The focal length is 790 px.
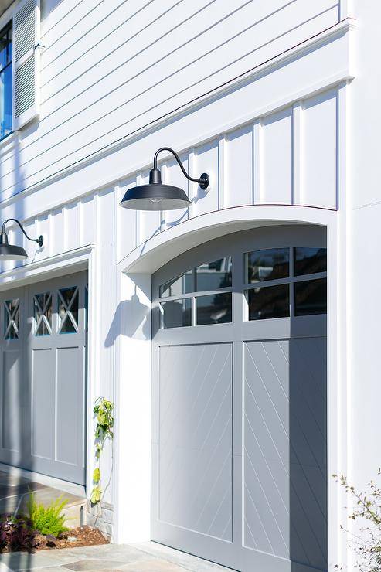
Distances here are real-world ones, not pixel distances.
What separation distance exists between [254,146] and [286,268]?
904 mm

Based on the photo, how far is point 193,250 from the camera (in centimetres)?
680

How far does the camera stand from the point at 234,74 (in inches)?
232

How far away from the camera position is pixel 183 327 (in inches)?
271

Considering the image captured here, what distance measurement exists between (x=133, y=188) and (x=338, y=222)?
160cm

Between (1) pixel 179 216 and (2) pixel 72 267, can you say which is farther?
(2) pixel 72 267

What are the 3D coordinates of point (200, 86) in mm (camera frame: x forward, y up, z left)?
(6316, 1602, -81)

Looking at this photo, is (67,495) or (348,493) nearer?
(348,493)

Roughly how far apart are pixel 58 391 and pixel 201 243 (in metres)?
3.32

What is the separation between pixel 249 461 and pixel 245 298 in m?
1.24

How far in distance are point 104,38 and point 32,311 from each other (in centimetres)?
372

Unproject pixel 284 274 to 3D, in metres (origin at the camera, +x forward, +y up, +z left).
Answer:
(5.71, 0.08, -0.68)

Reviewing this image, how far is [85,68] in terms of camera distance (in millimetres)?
8305

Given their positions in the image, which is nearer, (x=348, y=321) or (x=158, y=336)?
(x=348, y=321)

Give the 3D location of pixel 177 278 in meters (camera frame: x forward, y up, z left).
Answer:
(7.05, 0.07, 0.12)

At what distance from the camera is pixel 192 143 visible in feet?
20.7

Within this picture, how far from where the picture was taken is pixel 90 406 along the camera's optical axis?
764 centimetres

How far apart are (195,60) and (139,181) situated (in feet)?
4.07

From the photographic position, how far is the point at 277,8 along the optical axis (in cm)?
548

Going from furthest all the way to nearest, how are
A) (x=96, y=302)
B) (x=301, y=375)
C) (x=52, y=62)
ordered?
(x=52, y=62) → (x=96, y=302) → (x=301, y=375)

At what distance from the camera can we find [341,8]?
488 cm

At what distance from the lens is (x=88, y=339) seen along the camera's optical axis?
792 cm

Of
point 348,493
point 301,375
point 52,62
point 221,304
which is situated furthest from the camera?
point 52,62
